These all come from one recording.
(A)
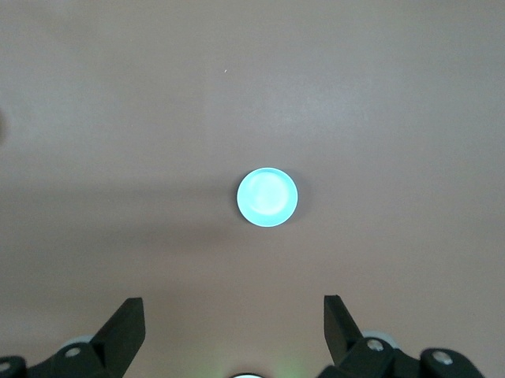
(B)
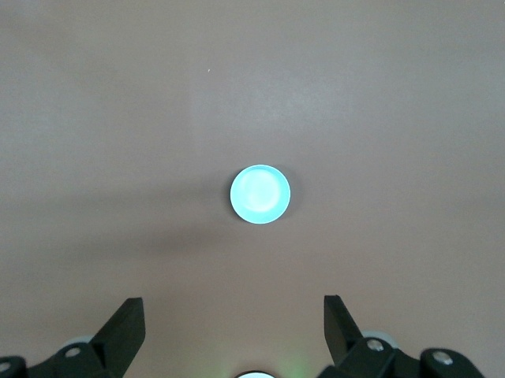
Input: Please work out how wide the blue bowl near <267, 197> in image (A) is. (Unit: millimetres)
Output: 124 mm
